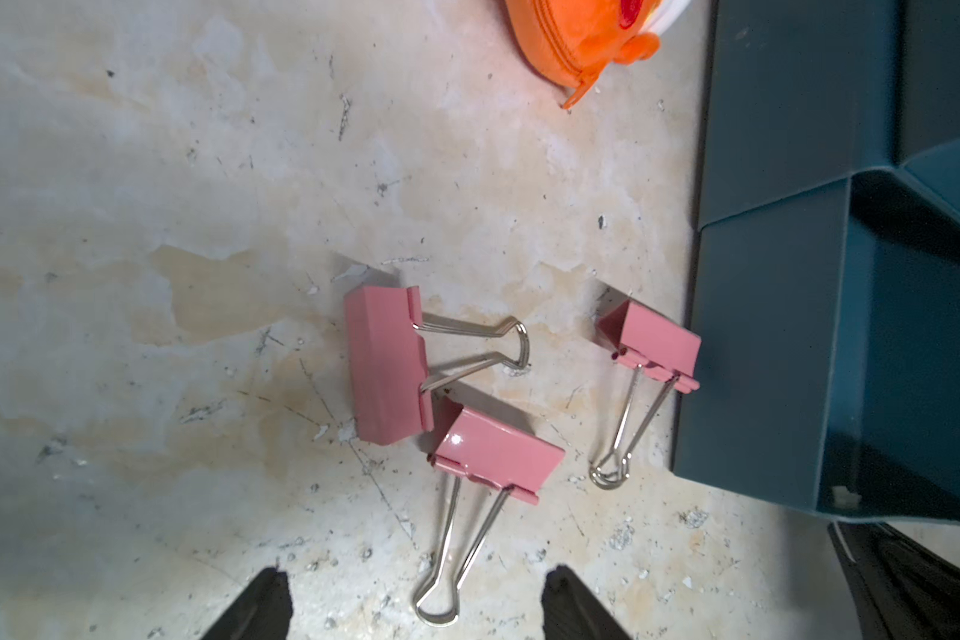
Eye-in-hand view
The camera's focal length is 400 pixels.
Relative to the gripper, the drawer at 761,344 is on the right.
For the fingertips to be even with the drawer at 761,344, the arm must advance 4.1 inches.
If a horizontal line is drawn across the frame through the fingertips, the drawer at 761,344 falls above it.
